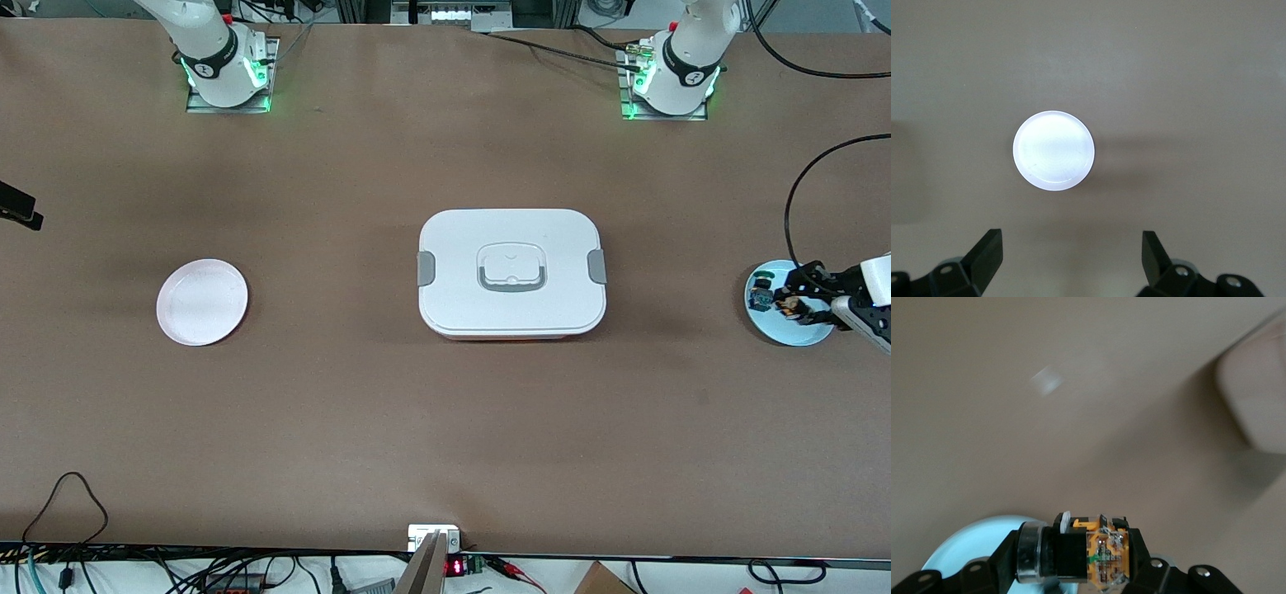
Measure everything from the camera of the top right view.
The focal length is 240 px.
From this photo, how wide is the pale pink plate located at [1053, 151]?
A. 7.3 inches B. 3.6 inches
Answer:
A
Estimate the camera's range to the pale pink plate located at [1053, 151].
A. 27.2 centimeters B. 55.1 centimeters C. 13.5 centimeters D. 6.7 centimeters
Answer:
B
